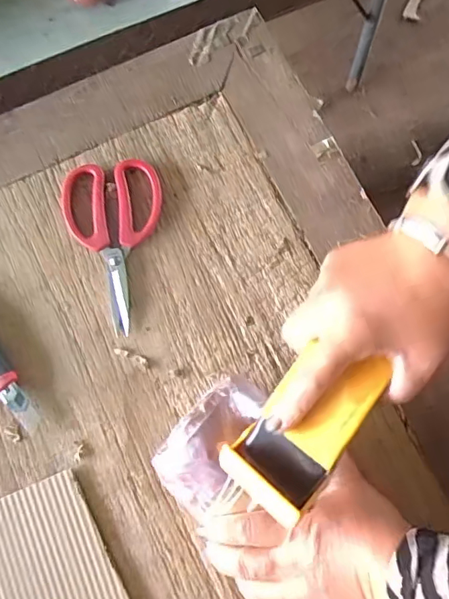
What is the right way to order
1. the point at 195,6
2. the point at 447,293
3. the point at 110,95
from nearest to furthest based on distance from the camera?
the point at 447,293
the point at 110,95
the point at 195,6

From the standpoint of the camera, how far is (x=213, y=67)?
0.553 meters

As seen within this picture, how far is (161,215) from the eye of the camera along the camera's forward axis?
0.515 metres

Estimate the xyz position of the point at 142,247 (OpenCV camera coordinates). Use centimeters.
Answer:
(-8.8, -5.5, 50.6)

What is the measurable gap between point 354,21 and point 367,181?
2.688 feet

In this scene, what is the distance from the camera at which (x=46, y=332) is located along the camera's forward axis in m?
0.484

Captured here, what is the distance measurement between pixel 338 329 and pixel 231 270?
9.45 inches

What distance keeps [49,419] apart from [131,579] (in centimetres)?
17.1

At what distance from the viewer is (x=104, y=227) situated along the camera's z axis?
50.6 cm

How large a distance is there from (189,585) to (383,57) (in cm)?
138.2

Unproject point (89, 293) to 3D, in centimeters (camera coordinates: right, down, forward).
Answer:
(-14.3, -0.6, 50.3)

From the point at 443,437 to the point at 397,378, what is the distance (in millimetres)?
243

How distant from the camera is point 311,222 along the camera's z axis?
20.80 inches

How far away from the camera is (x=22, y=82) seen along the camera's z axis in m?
0.687

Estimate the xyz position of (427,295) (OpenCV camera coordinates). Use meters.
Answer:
(0.116, -0.002, 0.271)

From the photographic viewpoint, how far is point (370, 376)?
29.7 cm

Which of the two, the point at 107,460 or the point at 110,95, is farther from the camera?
the point at 110,95

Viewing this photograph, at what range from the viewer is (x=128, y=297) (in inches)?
19.53

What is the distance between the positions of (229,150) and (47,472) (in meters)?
0.389

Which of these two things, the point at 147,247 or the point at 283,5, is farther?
the point at 283,5

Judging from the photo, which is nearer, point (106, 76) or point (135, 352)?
point (135, 352)

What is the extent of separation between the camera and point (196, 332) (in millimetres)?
499

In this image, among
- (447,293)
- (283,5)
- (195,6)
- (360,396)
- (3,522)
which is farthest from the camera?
(283,5)
